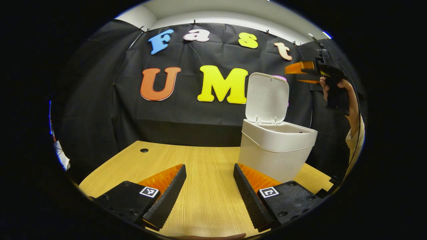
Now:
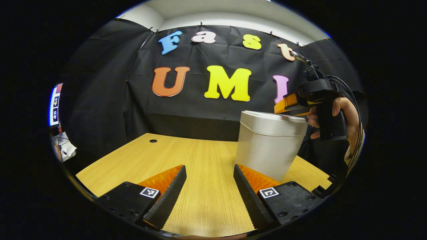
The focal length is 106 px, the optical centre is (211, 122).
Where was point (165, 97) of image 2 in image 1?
[155, 101]
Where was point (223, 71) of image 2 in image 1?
[217, 71]
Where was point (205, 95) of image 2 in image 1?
[198, 98]
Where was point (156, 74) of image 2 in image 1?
[145, 76]
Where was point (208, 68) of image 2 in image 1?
[201, 68]
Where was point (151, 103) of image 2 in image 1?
[140, 108]
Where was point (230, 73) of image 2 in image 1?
[225, 74]
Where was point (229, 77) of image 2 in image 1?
[224, 78]
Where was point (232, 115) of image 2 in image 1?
[228, 119]
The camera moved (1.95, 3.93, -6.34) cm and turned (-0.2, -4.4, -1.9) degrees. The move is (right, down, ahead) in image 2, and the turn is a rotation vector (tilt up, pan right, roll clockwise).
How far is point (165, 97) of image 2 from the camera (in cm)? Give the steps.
Same point in image 1: (155, 101)
Lens distortion: too large to triangulate
Depth by eye ~ 74.6 cm
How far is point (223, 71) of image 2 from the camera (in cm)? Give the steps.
Same point in image 1: (217, 71)
Lens distortion: too large to triangulate
Depth by eye ~ 73.7 cm
